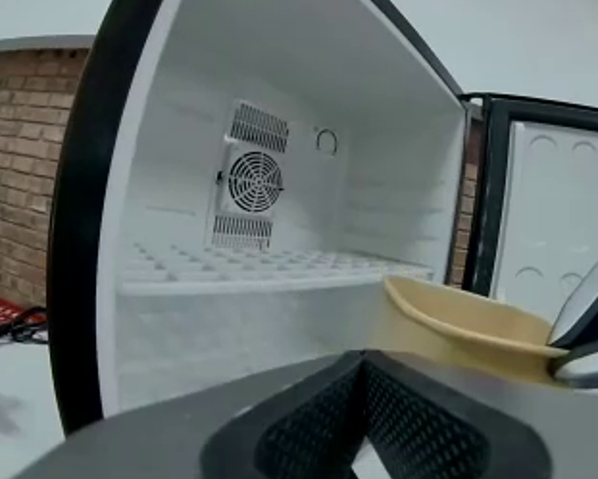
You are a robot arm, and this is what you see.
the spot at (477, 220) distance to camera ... 33 centimetres.
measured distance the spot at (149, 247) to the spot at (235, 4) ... 26 centimetres.
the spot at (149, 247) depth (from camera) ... 32 centimetres.
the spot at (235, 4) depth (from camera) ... 21 centimetres.
